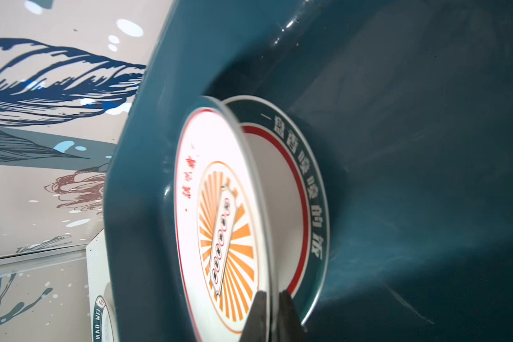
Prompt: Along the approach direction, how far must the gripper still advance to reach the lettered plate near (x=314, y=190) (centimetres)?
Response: 4.0

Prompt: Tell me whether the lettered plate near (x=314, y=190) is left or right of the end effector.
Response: right

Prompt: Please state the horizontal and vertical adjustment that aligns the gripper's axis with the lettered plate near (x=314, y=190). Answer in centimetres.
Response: right 2.4, then up 3.0

